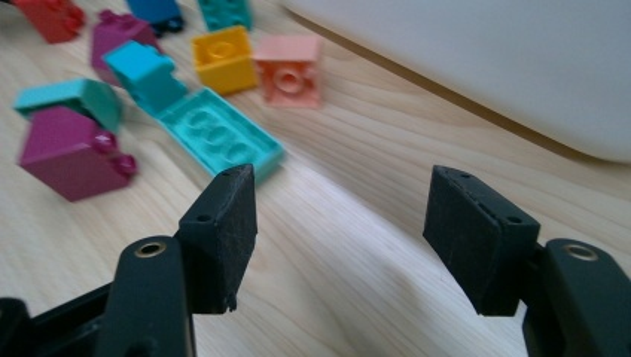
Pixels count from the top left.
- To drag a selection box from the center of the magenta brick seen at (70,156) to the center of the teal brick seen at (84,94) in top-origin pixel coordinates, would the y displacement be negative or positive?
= negative
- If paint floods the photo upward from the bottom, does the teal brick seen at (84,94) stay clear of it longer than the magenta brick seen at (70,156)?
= yes
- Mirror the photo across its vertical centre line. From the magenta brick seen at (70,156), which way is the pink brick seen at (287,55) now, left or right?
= left
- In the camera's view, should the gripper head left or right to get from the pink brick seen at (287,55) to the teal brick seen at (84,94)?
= left
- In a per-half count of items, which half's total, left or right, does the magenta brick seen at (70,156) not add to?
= right
